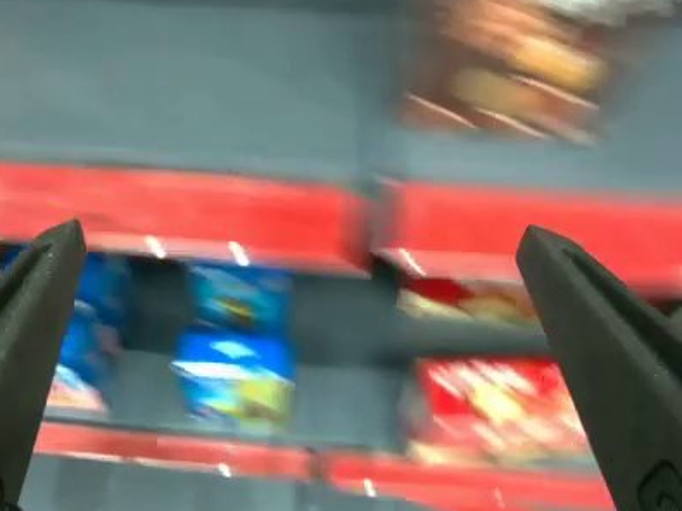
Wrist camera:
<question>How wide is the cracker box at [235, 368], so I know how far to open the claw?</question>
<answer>About 103 mm.</answer>
